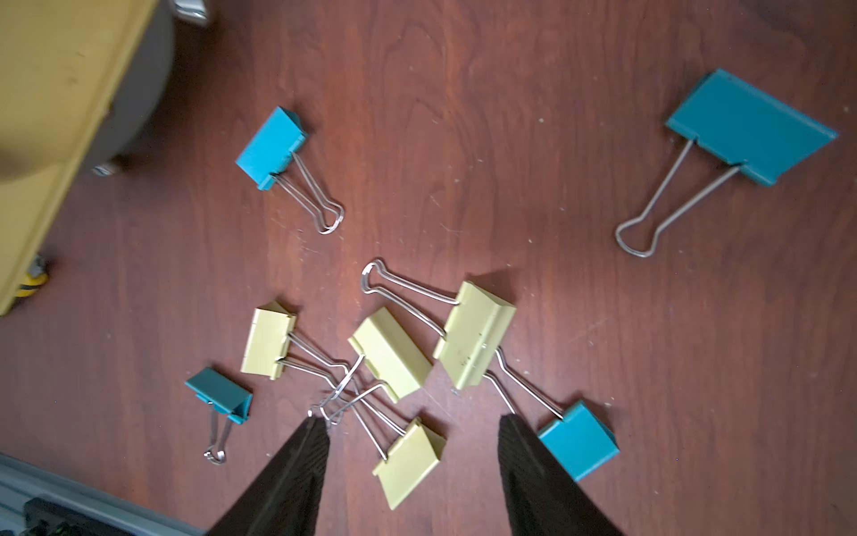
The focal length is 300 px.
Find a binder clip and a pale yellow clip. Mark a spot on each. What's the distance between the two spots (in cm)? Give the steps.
Binder clip: at (730, 118), depth ≈ 13.6 cm
Pale yellow clip: at (272, 326), depth ≈ 22.2 cm
Gap in the image plane ≈ 26.9 cm
Depth gap = 22.2 - 13.6 = 8.6 cm
Total distance = √(gap in the image plane² + depth gap²) = √(26.9² + 8.6²) = 28.2 cm
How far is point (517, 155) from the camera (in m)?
0.174
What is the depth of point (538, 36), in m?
0.166
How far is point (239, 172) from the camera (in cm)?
23.7
